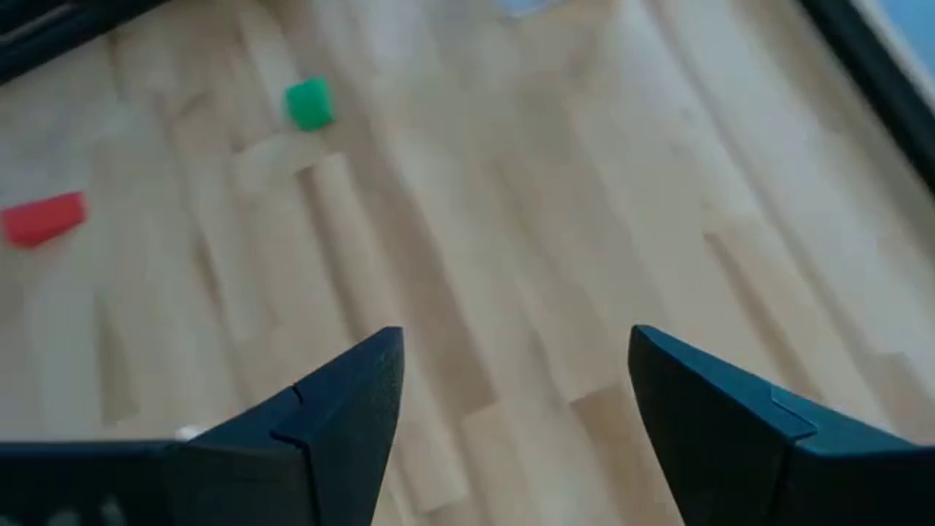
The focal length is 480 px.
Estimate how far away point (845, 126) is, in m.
0.332
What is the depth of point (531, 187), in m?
0.360
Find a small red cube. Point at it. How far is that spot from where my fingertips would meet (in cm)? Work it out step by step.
Where the fingertips would meet: at (522, 345), depth ~ 10.9 cm
Small red cube: at (40, 219), depth ~ 40.5 cm
Ahead = object depth - fingertip depth = 40.5 - 10.9 = 29.6 cm
Right of the fingertips ~ -38.6 cm
Down from the fingertips ~ -5.7 cm
Distance = sqrt(ahead**2 + right**2 + down**2) = sqrt(29.6**2 + (-38.6)**2 + (-5.7)**2) = 49.0 cm
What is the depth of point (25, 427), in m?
0.387
